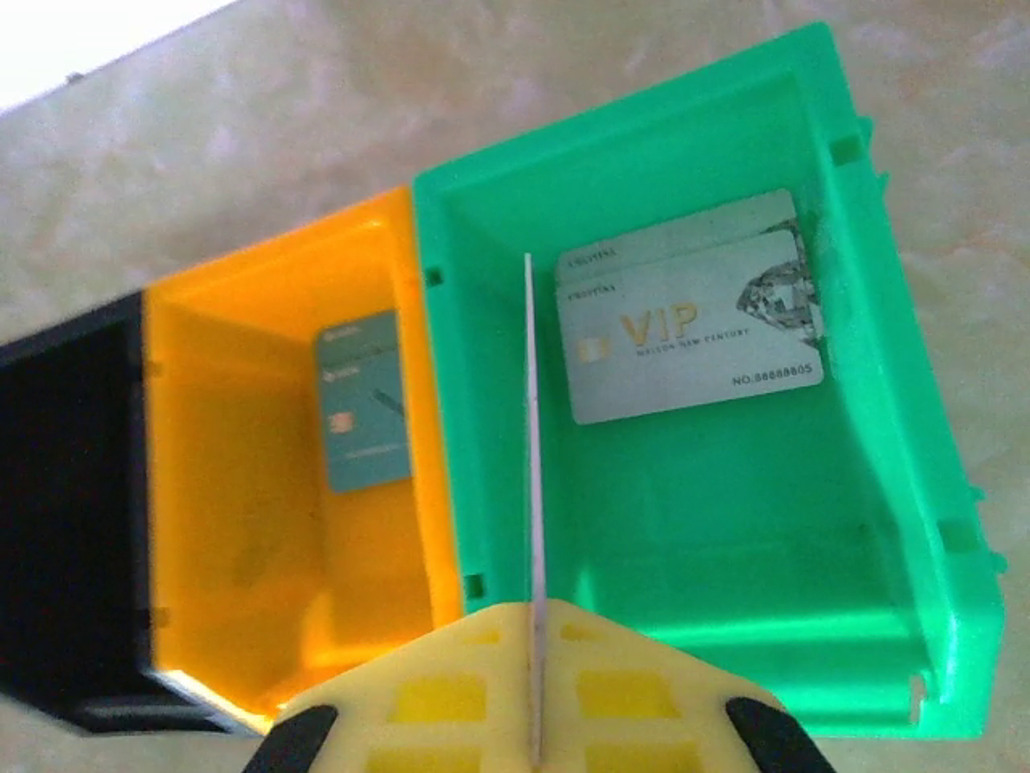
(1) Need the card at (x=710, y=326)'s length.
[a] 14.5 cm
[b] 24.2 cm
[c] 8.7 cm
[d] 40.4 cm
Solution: c
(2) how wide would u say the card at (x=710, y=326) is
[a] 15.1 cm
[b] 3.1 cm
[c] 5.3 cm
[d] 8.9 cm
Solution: c
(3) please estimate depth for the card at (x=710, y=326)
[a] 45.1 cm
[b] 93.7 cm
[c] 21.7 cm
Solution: c
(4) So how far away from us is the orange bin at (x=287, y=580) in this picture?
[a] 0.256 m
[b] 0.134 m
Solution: a
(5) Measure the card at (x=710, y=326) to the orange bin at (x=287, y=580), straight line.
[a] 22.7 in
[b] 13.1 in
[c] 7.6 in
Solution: c
